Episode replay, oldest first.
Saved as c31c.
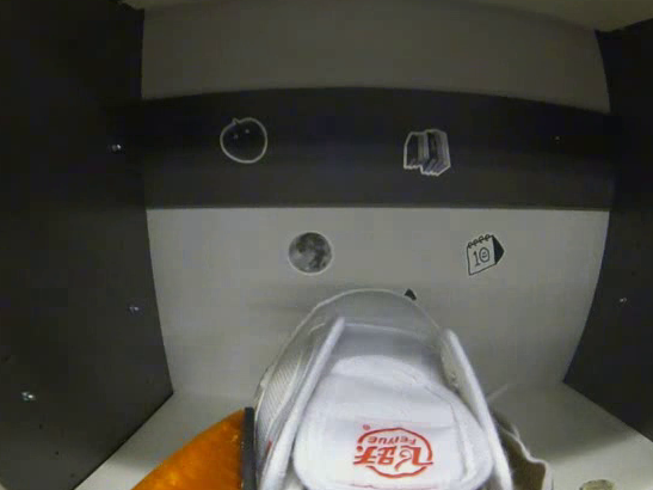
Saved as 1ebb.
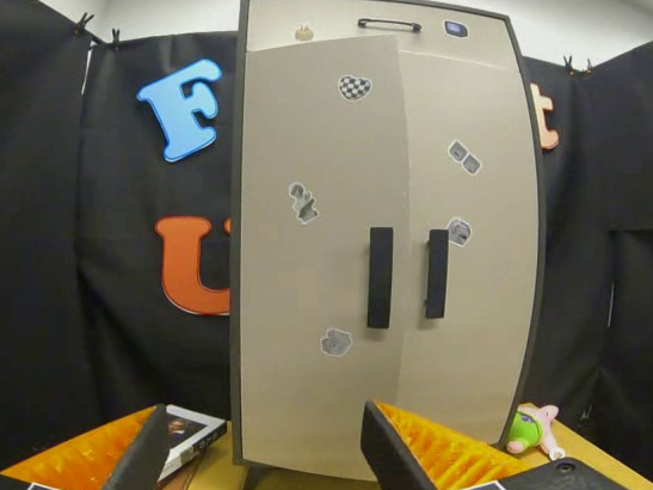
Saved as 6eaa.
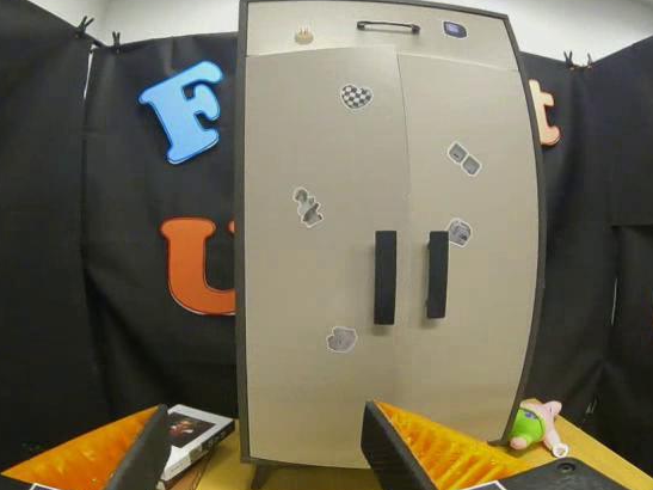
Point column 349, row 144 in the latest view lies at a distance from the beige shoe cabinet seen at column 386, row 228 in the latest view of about five inches.
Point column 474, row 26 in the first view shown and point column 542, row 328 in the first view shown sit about nineteen inches from each other.
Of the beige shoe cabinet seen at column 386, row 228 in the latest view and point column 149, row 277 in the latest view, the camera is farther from point column 149, row 277 in the latest view.
